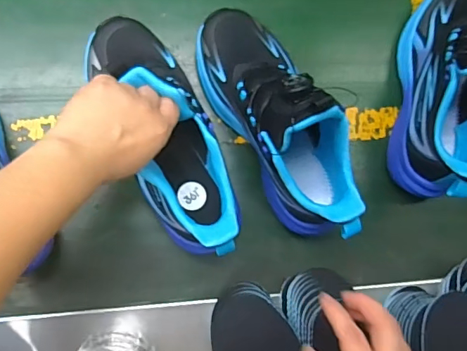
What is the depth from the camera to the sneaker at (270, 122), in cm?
42.7
